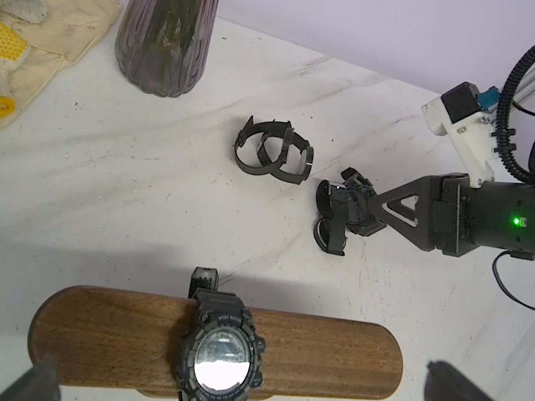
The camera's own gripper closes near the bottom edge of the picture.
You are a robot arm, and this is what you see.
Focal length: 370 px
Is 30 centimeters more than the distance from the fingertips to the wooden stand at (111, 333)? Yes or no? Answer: yes
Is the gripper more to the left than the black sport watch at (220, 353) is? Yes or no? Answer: no
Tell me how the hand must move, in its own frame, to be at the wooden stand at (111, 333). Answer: left: 7.6 centimeters, then down: 8.0 centimeters, then forward: 8.5 centimeters
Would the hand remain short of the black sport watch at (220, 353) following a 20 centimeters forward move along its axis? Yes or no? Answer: no
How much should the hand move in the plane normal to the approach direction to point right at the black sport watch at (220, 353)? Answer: left: 1.5 centimeters, then down: 9.3 centimeters
